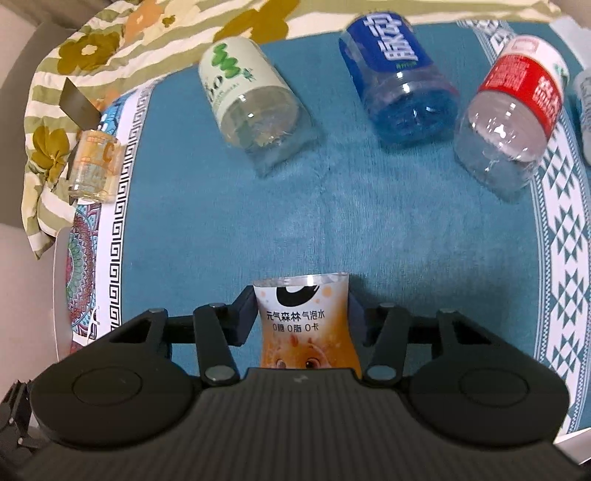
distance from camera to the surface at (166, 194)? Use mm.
253
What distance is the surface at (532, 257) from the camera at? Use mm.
143
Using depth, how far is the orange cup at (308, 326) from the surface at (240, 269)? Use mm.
112
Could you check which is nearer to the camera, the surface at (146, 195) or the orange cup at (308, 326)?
orange cup at (308, 326)
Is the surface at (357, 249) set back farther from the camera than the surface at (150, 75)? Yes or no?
no
